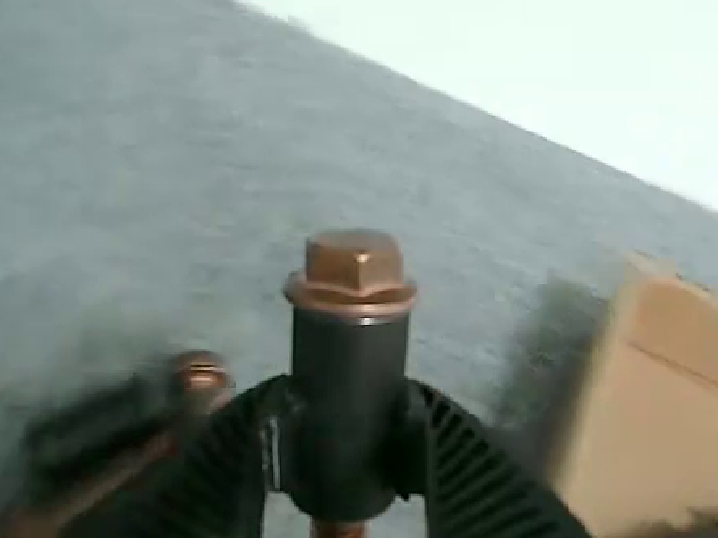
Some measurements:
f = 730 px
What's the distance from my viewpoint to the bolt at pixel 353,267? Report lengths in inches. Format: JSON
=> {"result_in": 4.6}
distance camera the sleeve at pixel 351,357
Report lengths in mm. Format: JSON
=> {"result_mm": 114}
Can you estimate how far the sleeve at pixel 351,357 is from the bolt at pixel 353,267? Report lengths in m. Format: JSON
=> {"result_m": 0.014}
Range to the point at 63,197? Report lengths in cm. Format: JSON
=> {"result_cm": 29.5}
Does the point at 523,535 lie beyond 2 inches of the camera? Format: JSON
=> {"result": true}
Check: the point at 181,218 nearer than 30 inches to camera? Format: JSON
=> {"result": true}
